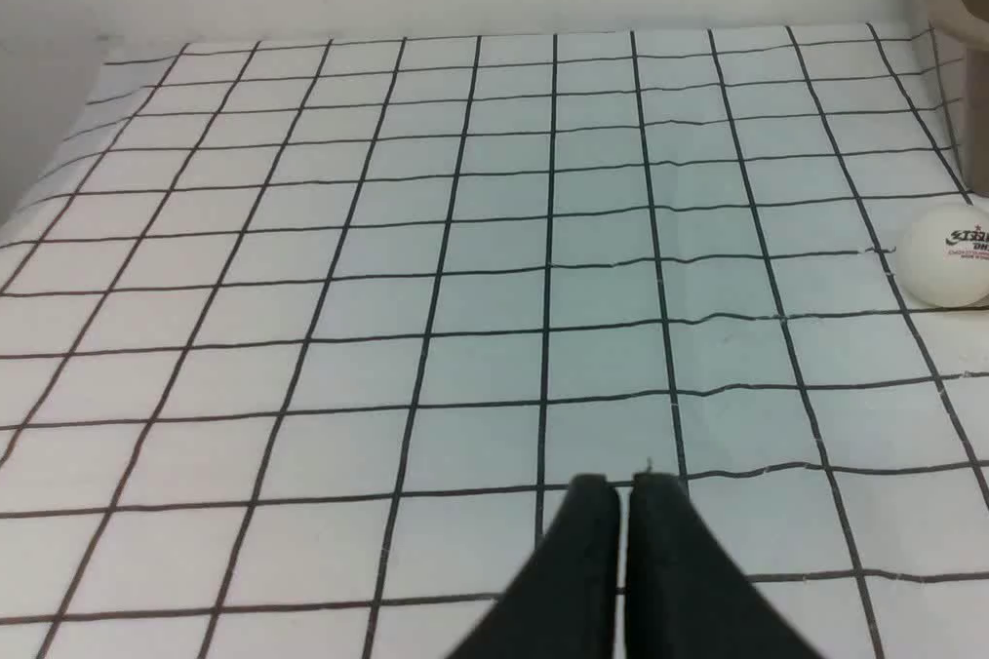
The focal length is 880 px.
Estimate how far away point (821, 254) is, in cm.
37.3
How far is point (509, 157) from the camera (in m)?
0.44
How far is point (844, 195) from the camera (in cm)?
40.7
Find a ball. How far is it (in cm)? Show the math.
Location: (953, 246)
Edges: (930, 303), (972, 206)
Span in the image = √((972 − 930)² + (303 − 206)²) = 106 px
Physical span ≈ 3.9 cm
Depth = focal length × physical span ÷ span in the image = 880 × 3.9 ÷ 106 = 32.4 cm
